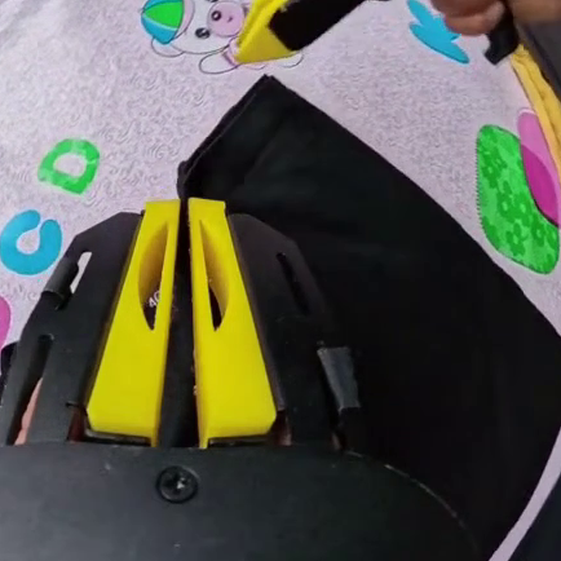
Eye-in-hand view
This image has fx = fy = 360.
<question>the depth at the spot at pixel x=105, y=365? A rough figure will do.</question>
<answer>Seen from the camera, the spot at pixel x=105, y=365 lies at a depth of 7 cm.</answer>
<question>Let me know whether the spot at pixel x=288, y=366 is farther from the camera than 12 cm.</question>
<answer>No</answer>
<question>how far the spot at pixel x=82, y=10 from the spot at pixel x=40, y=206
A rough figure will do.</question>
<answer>Straight-line distance, the spot at pixel x=82, y=10 to the spot at pixel x=40, y=206: 19 cm.</answer>
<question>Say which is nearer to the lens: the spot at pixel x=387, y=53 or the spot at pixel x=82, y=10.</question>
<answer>Comparing the spot at pixel x=387, y=53 with the spot at pixel x=82, y=10, the nearer to the camera is the spot at pixel x=82, y=10.</answer>
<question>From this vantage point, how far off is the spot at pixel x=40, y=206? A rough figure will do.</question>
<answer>The spot at pixel x=40, y=206 sits 20 cm from the camera.</answer>
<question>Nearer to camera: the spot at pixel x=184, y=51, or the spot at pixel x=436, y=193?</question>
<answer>Comparing how far the spot at pixel x=184, y=51 and the spot at pixel x=436, y=193 are from the camera, the nearer is the spot at pixel x=184, y=51.</answer>
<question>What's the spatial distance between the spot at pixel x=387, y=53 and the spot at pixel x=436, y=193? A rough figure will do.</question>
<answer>Straight-line distance, the spot at pixel x=387, y=53 to the spot at pixel x=436, y=193: 14 cm.</answer>
